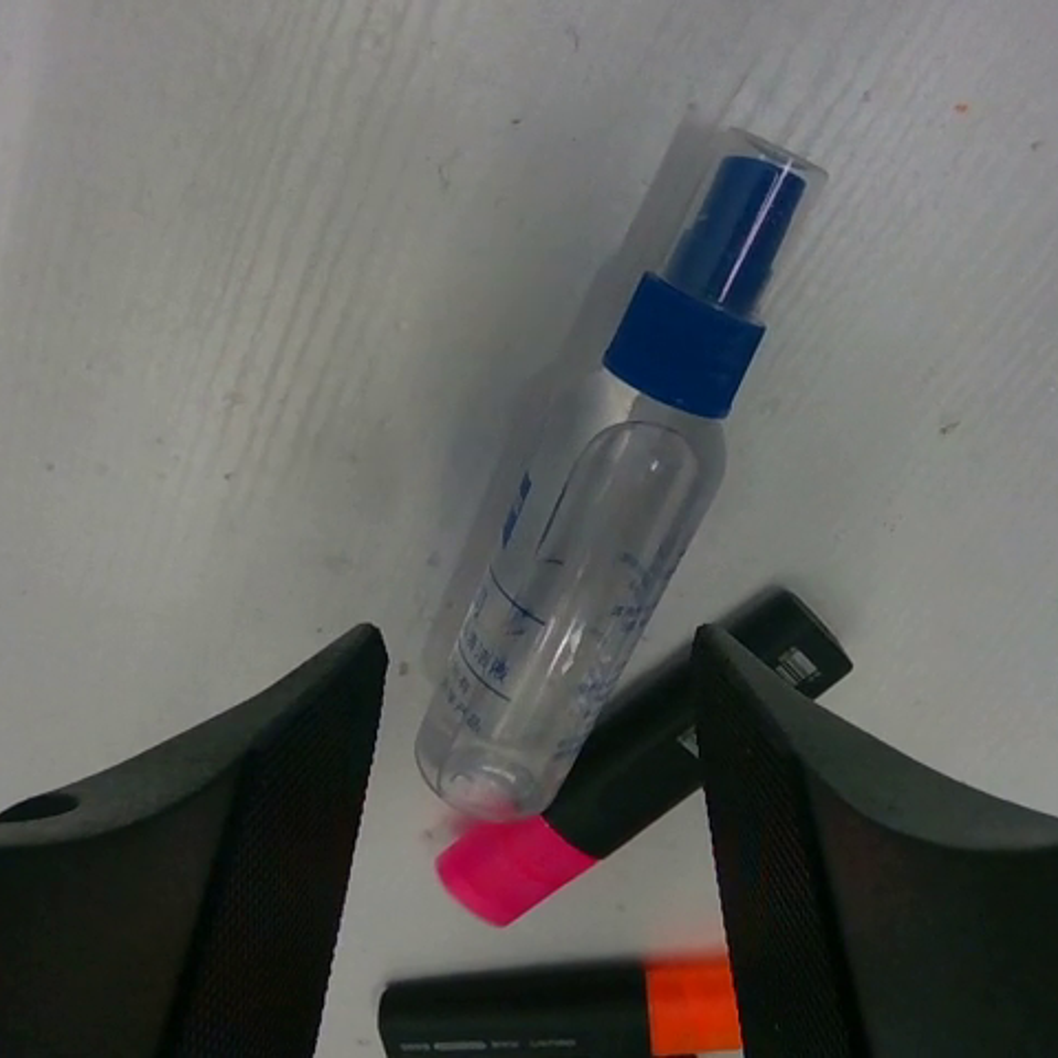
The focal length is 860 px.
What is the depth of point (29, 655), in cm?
18.0
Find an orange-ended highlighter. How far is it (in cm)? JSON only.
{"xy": [594, 1008], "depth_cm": 22.4}
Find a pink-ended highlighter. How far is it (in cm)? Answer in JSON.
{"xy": [638, 765], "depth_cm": 18.2}
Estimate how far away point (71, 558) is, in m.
0.170
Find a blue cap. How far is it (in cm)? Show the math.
Position in the image: (686, 340)
Edges: (659, 400), (767, 159)
Apparent size = sqrt((767 - 659)^2 + (400 - 159)^2) = 264 px
True size: about 3.7 cm
Depth = focal length * true size / apparent size = 860 * 3.7 / 264 = 12.1 cm
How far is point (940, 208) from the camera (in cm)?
14.5
